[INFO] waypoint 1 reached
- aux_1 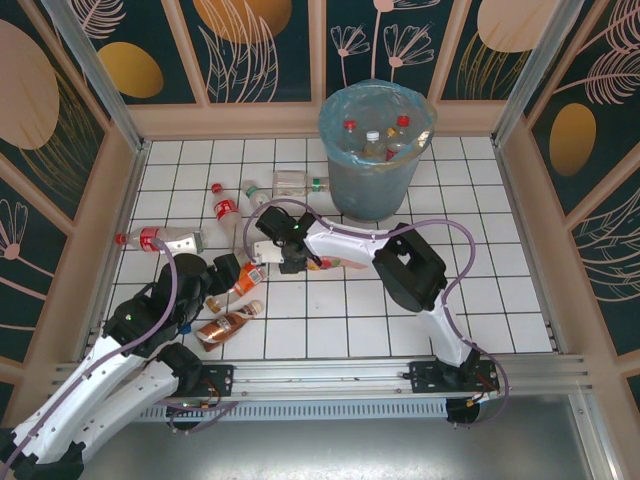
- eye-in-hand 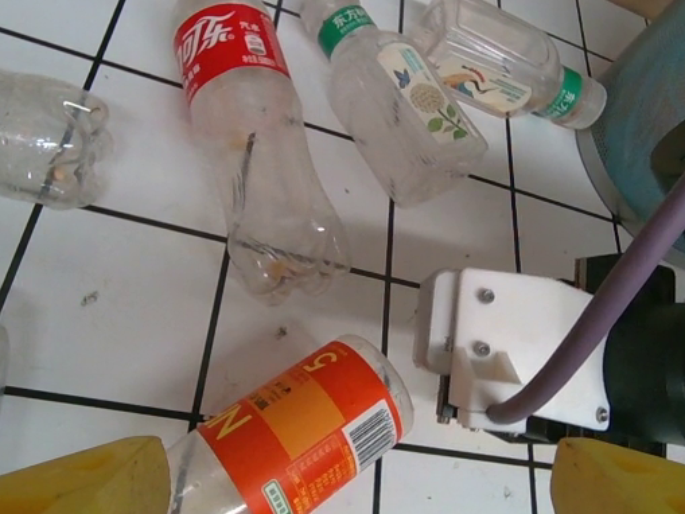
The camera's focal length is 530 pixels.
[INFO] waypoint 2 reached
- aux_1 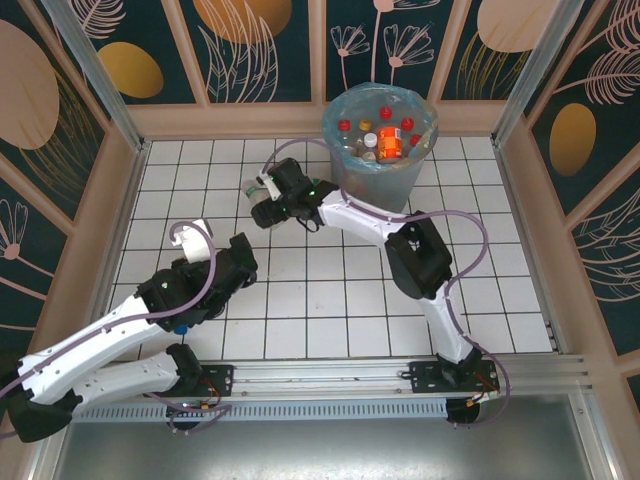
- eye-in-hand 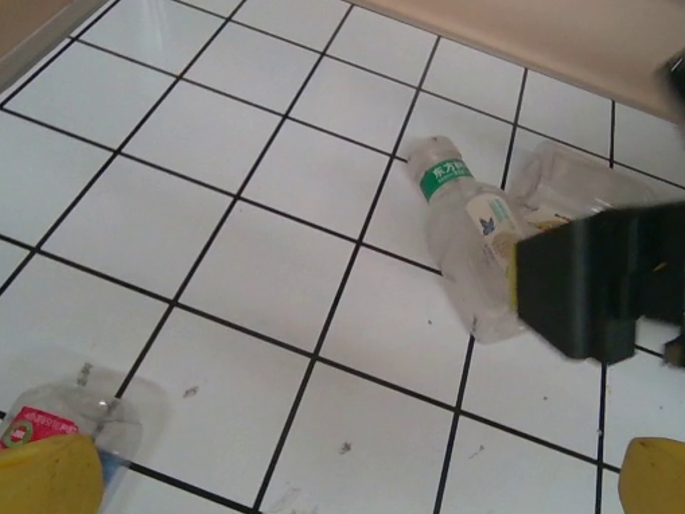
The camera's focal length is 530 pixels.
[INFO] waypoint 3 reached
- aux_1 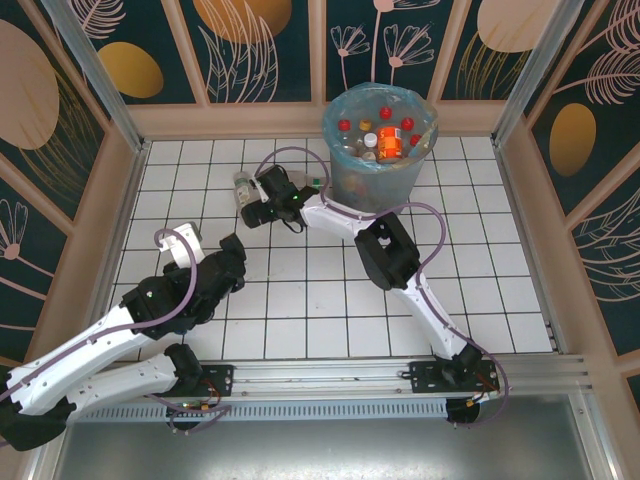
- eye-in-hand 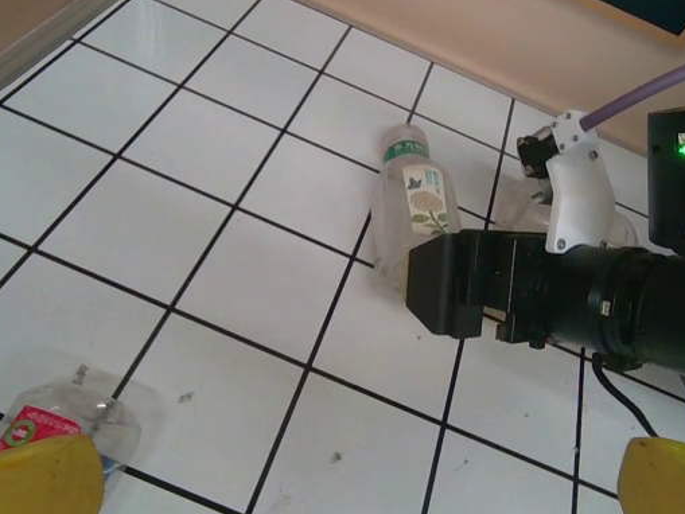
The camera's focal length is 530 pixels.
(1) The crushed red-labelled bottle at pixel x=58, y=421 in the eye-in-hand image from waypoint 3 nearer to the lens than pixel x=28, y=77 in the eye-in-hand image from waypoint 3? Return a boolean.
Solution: true
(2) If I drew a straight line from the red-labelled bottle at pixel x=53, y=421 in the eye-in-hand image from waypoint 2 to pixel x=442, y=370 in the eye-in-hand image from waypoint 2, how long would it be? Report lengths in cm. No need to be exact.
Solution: 23 cm or so.
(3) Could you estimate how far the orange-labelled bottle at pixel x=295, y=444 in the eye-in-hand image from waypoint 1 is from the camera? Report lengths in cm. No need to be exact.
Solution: Roughly 21 cm.
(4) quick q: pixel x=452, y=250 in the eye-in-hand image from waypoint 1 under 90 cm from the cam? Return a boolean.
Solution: true
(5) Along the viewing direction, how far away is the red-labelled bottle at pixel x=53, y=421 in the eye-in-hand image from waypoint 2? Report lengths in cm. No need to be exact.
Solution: Roughly 25 cm from the viewpoint.
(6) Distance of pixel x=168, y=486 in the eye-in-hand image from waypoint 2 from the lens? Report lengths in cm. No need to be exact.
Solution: Estimated at 29 cm.
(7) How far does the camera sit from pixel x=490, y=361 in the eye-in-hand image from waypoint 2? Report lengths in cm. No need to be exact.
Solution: Close to 37 cm.
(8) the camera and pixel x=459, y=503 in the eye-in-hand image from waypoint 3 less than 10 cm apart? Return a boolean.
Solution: false
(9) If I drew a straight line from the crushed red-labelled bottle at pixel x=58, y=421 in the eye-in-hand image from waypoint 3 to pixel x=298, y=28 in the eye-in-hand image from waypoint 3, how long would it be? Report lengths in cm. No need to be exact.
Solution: It's about 46 cm.
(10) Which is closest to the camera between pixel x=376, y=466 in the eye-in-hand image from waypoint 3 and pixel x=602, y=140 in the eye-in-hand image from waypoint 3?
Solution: That's pixel x=376, y=466 in the eye-in-hand image from waypoint 3.
